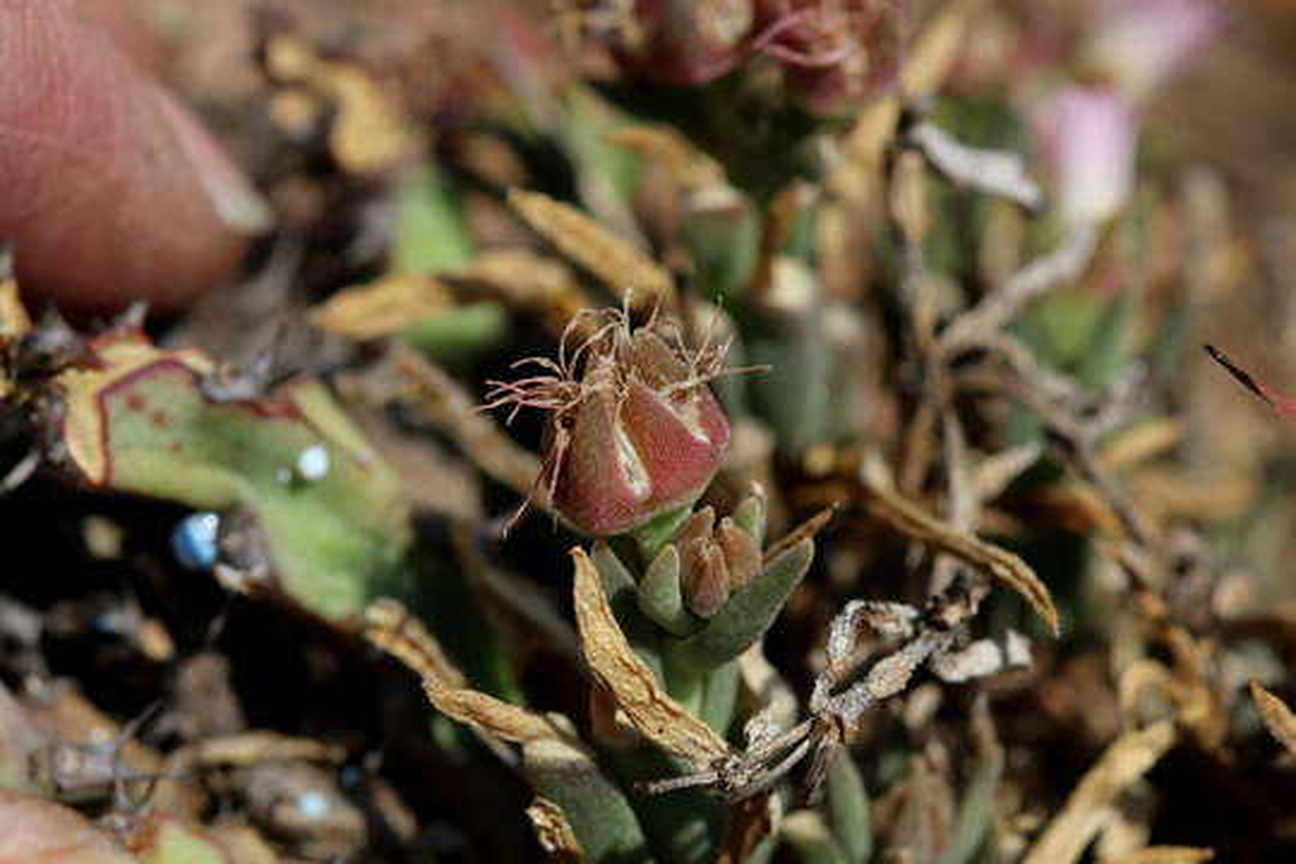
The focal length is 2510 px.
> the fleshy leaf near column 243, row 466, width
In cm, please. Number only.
0.7
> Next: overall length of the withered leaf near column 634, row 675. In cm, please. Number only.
1.1
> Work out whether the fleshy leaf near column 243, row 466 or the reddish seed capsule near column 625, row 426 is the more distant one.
fleshy leaf
